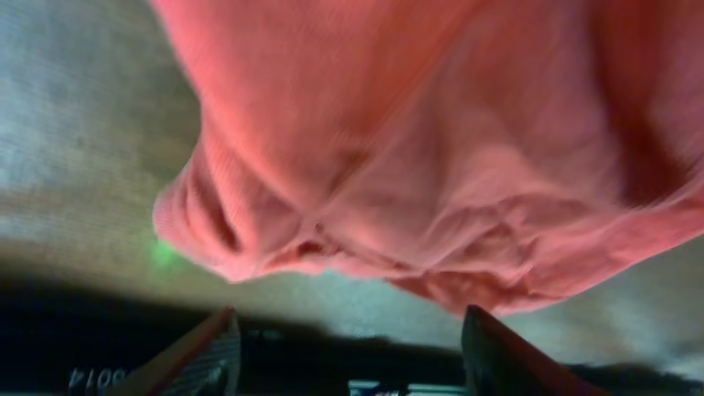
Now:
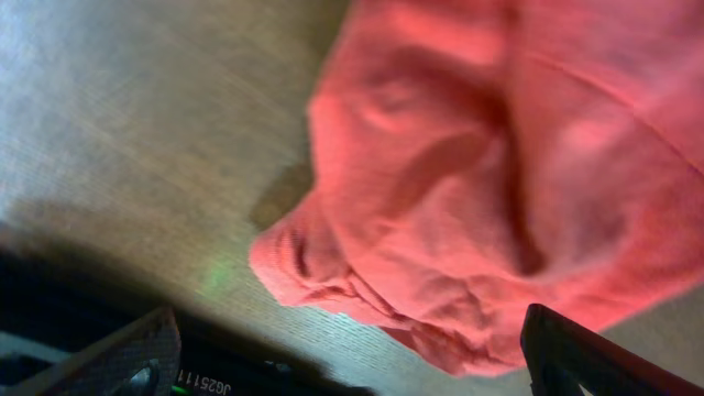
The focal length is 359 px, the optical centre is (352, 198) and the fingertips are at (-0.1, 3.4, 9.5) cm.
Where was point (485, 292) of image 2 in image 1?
[523, 217]
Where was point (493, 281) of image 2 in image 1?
[534, 200]
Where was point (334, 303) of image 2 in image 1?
[311, 263]
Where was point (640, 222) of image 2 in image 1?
out of view
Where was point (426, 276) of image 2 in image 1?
[437, 215]
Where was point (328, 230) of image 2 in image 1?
[251, 174]
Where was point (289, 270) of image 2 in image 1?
[213, 242]
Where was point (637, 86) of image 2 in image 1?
out of view
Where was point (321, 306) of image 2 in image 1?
[295, 268]
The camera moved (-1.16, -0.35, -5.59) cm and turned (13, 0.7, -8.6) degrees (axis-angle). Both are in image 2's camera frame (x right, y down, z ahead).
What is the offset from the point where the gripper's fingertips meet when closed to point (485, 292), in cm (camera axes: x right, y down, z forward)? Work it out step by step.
Same point in image 1: (523, 217)
Lens distortion: small
With the camera's turn undone = (523, 217) rotated by (-13, -0.7, 8.6) degrees = (514, 327)
Parallax in y = 327 - 292 = 35 px
Pixels from centre = 327 - 198 = 129 px
Depth = (focal length * move down - pixels from centre * move ahead) / parallax = (359 * (-0.35) - 129 * (-5.59)) / 35 = (-125.65 - (-721.11)) / 35 = 595.46 / 35 = 17.0 cm
Right of the camera = (x - centre x) * depth / focal length = (485 - 352) * 17.0 / 359 = 6.3 cm
Down from the camera = (y - centre y) * depth / focal length = (292 - 198) * 17.0 / 359 = 4.5 cm
Offset = (right, down, depth) - fingertips = (6.3, 4.5, 17.0) - (-0.1, 3.4, 9.5) = (6.4, 1.1, 7.5) cm
Would the fingertips close on that exact spot? no
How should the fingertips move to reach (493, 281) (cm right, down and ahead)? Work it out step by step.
Same point in image 1: (534, 200)
Lens distortion: small
With the camera's turn undone = (534, 200) rotated by (-13, -0.7, 8.6) degrees = (526, 311)
Parallax in x = 526 - 493 = 33 px
Pixels from centre = 526 - 352 = 174 px
Depth = (focal length * move right - pixels from centre * move ahead) / parallax = (359 * (-1.16) - 174 * (-5.59)) / 33 = (-416.44 - (-972.66)) / 33 = 556.22 / 33 = 16.9 cm
Right of the camera = (x - centre x) * depth / focal length = (493 - 352) * 16.9 / 359 = 6.6 cm
Down from the camera = (y - centre y) * depth / focal length = (281 - 198) * 16.9 / 359 = 3.9 cm
Offset = (right, down, depth) - fingertips = (6.6, 3.9, 16.9) - (-0.1, 3.4, 9.5) = (6.7, 0.5, 7.4) cm
Would the fingertips close on that exact spot? no
